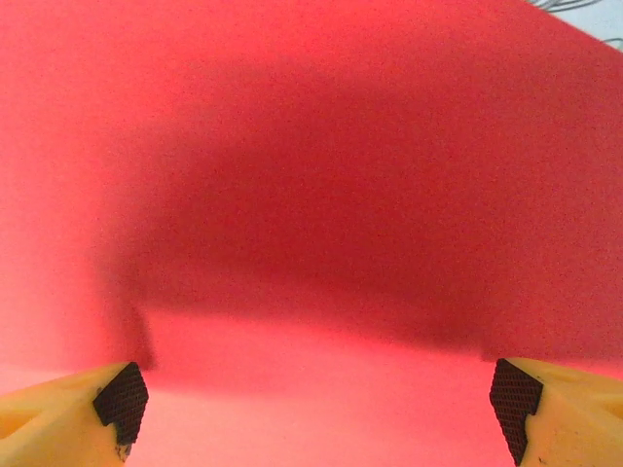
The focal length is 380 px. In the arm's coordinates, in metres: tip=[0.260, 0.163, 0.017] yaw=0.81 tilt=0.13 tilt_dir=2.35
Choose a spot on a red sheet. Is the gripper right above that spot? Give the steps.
Red sheet: pixel (311, 195)
Going straight down, the gripper lands at: (318, 360)
Offset right in the picture ≈ -0.001 m
Offset up in the picture ≈ 0.045 m
Picture right, in the arm's axes = (cos(yaw), sin(yaw)) = (cos(0.81), sin(0.81)) = (0.689, 0.724)
Picture up, in the arm's axes = (-sin(yaw), cos(yaw)) = (-0.724, 0.689)
Move = offset right · picture right + offset up · picture up = -0.001 · (0.689, 0.724) + 0.045 · (-0.724, 0.689) = (-0.033, 0.030) m
Goal = tip + move = (0.260, 0.163) + (-0.033, 0.030) = (0.227, 0.193) m
Length of the move = √((-0.033)² + 0.030²) = 0.045 m
Lined up (within 0.02 m)? 0.045 ≥ 0.02, so no
